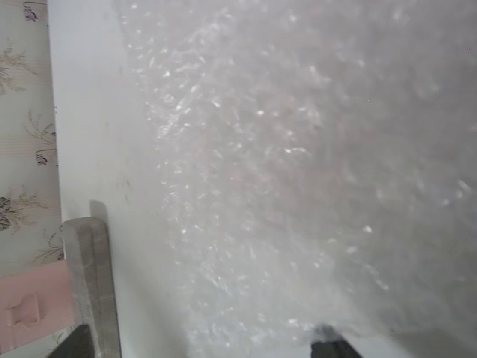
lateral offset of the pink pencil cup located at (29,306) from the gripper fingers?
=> Left 21.4cm.
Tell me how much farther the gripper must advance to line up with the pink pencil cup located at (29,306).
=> About 19.2cm.
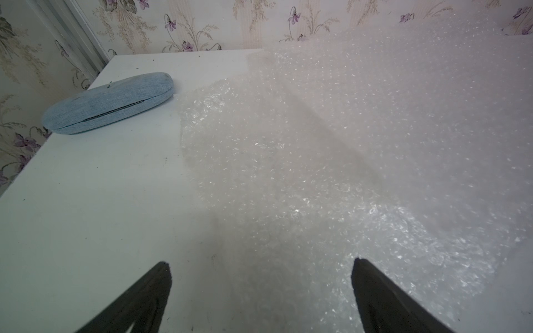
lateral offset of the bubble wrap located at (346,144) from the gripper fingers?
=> Right 9.4cm.
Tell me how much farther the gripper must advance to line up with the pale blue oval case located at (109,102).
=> About 19.4cm.
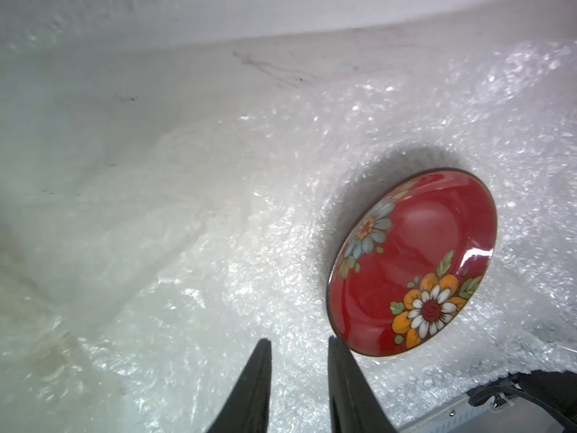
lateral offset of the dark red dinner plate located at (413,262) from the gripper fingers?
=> Right 9.3cm.
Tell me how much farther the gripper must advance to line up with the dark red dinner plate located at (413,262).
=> About 10.2cm.
